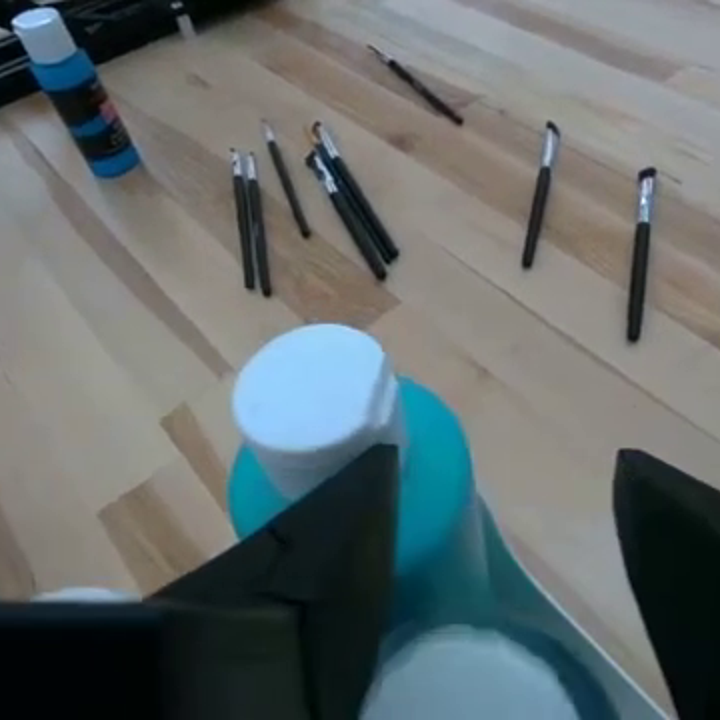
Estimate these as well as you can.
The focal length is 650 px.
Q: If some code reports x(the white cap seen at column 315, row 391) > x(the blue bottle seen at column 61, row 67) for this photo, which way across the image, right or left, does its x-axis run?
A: right
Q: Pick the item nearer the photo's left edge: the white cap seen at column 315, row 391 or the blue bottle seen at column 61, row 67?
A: the blue bottle
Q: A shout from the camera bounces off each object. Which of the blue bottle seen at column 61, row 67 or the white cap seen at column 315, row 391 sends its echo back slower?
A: the blue bottle
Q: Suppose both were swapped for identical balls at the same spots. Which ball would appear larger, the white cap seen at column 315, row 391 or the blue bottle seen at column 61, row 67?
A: the white cap
